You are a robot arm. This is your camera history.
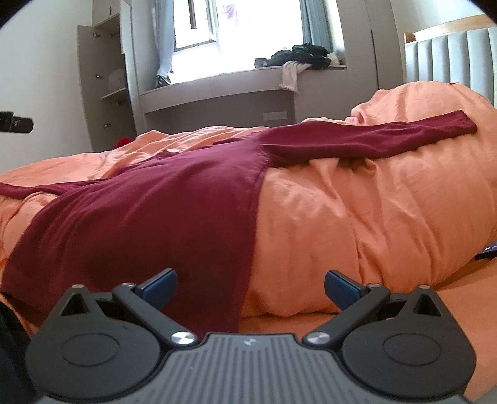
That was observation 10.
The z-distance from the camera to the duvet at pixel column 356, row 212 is 0.279 m.
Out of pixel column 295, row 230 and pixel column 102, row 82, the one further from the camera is pixel column 102, row 82.
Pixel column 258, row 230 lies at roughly 0.236 m from the camera.
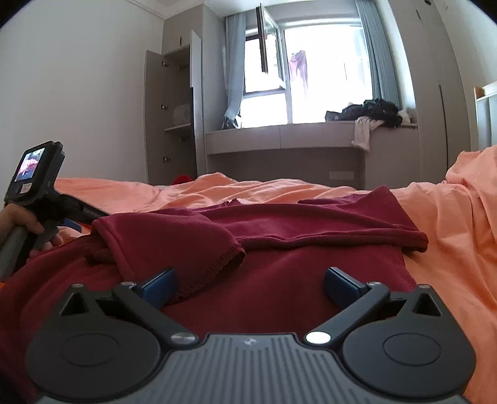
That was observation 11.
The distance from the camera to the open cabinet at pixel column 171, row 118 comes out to 2.201 m.
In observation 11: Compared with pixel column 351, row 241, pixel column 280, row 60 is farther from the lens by 1.961 m.
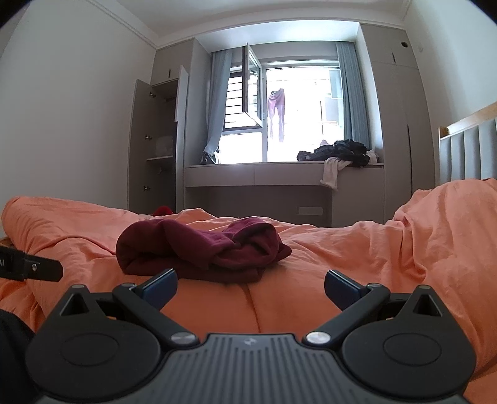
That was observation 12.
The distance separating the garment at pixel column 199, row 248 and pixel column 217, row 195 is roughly 2.368 m.
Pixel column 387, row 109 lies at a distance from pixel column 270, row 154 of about 1.476 m.
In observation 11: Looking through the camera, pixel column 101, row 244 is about 0.181 m away.
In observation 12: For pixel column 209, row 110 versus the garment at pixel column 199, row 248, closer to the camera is the garment at pixel column 199, row 248.
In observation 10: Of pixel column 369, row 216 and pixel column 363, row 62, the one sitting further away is pixel column 363, row 62.
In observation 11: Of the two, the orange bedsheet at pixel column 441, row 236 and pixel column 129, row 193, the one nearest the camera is the orange bedsheet at pixel column 441, row 236.
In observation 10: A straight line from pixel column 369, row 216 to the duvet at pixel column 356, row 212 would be 0.019 m long.
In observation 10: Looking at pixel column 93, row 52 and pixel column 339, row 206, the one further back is pixel column 93, row 52.
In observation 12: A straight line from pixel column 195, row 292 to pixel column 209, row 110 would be 2.598 m long.
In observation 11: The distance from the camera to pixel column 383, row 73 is 1.663 m.
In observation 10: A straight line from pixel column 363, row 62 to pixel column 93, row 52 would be 2.587 m long.
